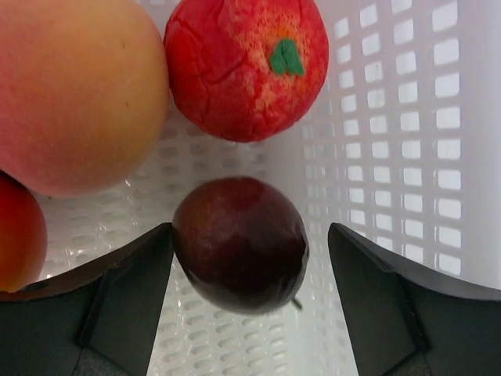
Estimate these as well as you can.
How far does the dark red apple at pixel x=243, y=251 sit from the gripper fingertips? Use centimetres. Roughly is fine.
4 cm
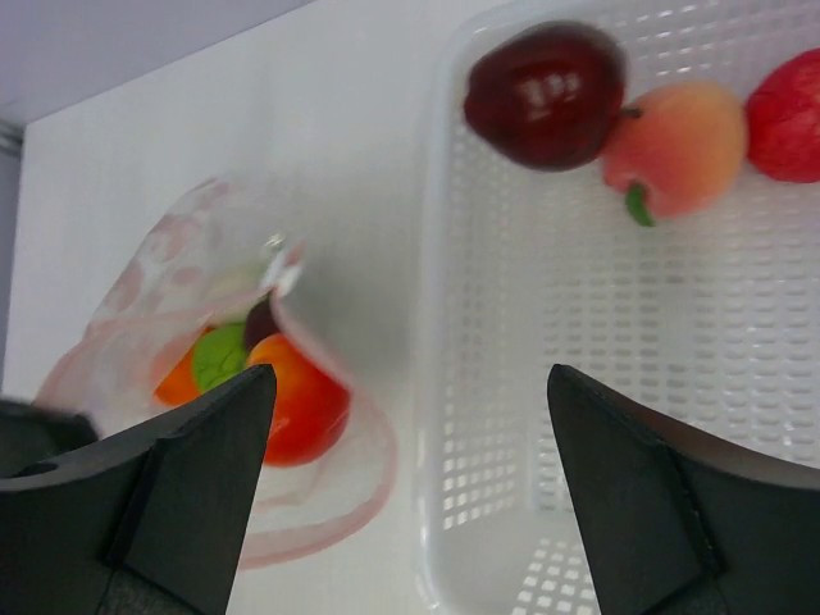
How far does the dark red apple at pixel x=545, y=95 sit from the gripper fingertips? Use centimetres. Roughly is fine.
18 cm
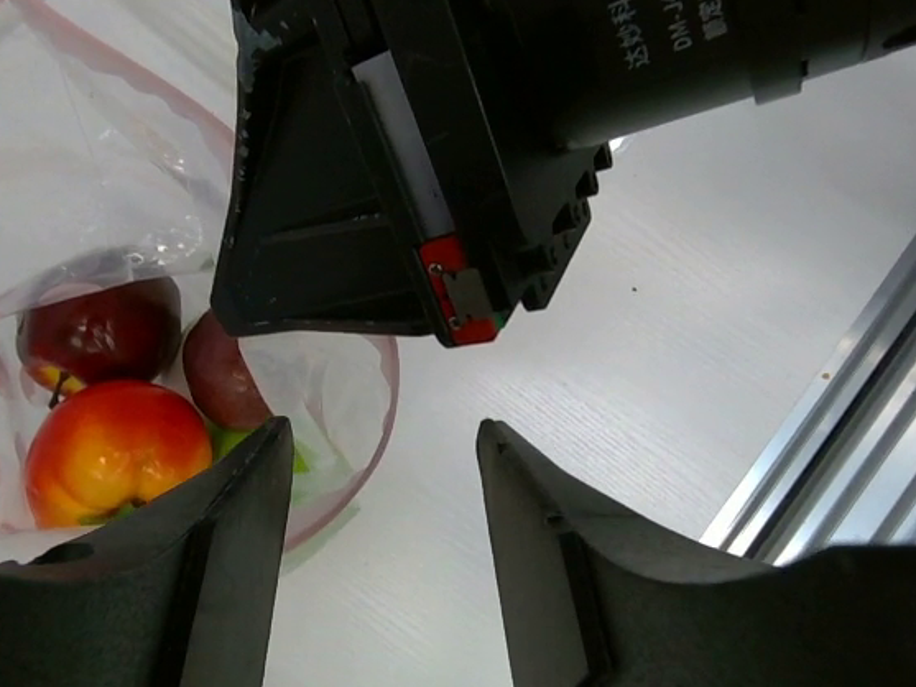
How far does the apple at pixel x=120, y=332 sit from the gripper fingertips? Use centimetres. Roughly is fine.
24 cm
